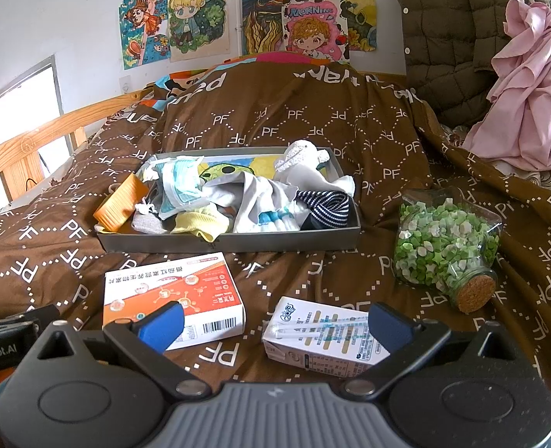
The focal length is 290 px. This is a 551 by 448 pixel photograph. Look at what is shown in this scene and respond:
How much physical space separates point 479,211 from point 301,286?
0.224 metres

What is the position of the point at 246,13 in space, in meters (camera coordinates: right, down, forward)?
(-0.111, -0.818, 0.895)

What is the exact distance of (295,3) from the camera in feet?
2.806

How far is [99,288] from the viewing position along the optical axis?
27.3 centimetres

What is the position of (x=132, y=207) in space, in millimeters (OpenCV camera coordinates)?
(-196, -24, 363)

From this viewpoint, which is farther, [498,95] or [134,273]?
[498,95]

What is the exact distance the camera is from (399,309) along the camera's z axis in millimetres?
259

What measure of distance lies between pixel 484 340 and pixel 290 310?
0.200m

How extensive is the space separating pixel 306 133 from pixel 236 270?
1.187 feet

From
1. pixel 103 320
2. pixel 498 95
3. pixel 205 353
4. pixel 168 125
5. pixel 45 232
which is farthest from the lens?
pixel 168 125

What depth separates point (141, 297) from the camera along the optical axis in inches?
9.07

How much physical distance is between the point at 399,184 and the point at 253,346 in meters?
0.347

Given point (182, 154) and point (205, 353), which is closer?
point (205, 353)

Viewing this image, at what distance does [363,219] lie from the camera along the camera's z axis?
39.8cm

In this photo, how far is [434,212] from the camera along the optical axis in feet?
0.996

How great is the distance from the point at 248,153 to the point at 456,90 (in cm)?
54.6

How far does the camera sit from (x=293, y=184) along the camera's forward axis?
1.323 ft

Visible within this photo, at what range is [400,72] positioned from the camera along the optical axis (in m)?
0.948

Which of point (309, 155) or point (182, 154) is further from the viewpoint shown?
point (182, 154)

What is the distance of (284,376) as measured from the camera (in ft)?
0.733

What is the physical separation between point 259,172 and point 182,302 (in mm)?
327

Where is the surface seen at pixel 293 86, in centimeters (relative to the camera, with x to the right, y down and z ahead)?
(4.0, -31.6, 61.0)

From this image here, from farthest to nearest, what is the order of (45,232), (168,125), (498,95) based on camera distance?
(168,125)
(498,95)
(45,232)
